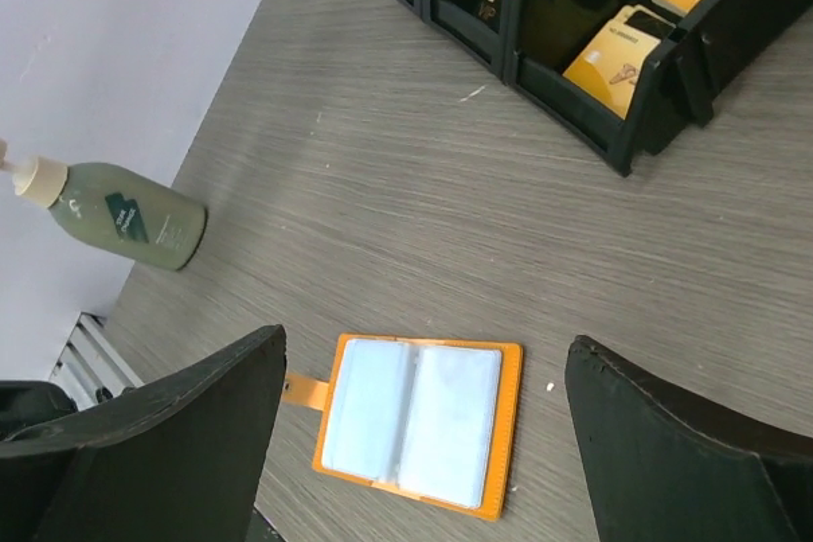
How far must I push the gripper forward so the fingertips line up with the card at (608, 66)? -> 245 millimeters.
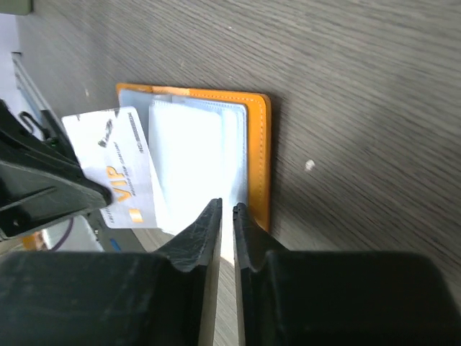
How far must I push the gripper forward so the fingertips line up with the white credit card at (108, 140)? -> 47 millimeters.
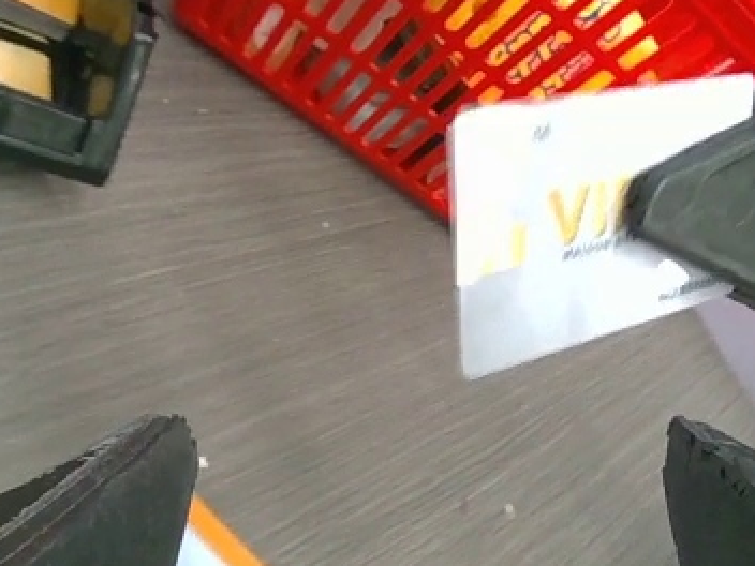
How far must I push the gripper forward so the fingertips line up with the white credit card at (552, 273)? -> 40 millimeters.
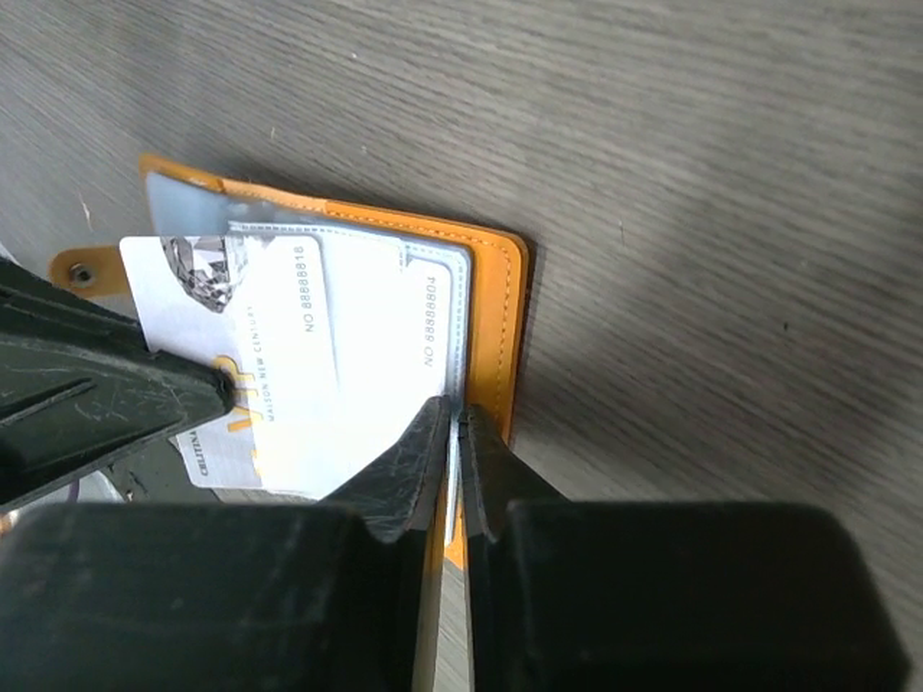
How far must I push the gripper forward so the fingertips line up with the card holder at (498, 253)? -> 18 millimeters.
